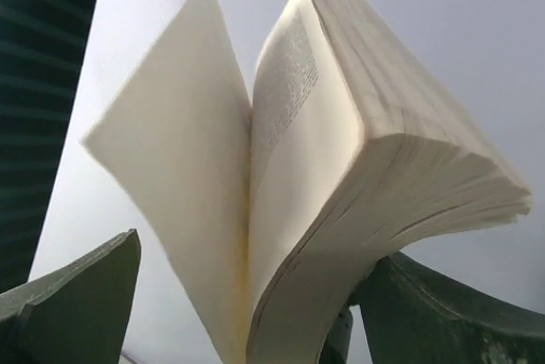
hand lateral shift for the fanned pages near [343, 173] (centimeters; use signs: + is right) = 2.3
